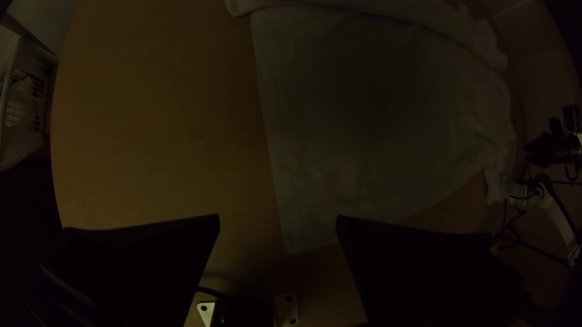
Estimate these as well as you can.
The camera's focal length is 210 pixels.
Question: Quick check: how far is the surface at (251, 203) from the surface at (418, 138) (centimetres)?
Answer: 21.1

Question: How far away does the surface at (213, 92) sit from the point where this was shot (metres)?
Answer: 0.189

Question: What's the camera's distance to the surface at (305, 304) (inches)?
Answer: 8.0

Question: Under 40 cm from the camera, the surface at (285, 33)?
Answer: Yes.

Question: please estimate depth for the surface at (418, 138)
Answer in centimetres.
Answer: 21.6

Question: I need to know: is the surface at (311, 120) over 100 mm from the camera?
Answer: Yes.

